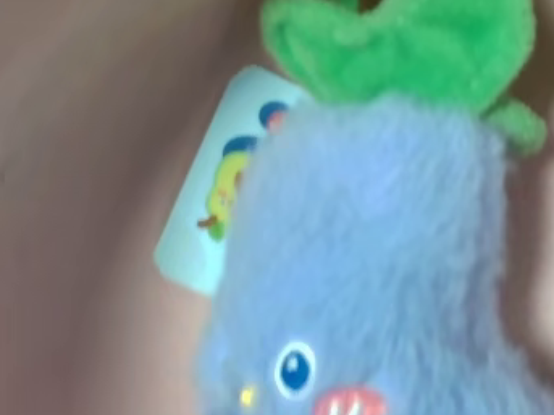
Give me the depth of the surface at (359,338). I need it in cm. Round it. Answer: It's 15 cm away.
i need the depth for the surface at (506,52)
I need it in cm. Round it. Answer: I'd say 15 cm.
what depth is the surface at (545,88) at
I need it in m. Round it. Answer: Somewhere near 0.18 m.
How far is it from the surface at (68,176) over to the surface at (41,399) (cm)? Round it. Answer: I'd say 4 cm.
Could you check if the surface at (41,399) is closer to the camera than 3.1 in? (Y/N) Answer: N
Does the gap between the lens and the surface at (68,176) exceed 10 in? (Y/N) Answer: N
